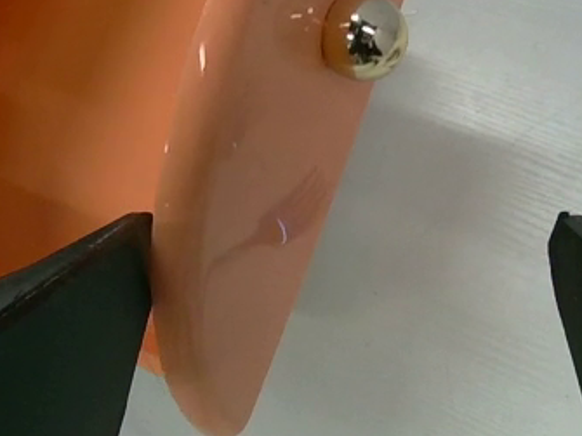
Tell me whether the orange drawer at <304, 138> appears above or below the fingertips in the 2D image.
In the 2D image, the orange drawer at <304, 138> is above the fingertips.

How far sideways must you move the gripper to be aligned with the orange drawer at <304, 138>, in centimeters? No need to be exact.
Laterally, the orange drawer at <304, 138> lies away from the gripper tips by 1 centimeter left.

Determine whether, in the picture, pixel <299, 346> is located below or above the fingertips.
In the picture, pixel <299, 346> is below the fingertips.

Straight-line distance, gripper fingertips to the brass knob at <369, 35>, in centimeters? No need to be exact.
The gap between the jaw tips and the brass knob at <369, 35> is about 4 centimeters.

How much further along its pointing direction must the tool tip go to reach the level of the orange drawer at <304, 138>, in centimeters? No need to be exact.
In the pointing direction, the distance still to close between the jaws and the orange drawer at <304, 138> is 3 centimeters.

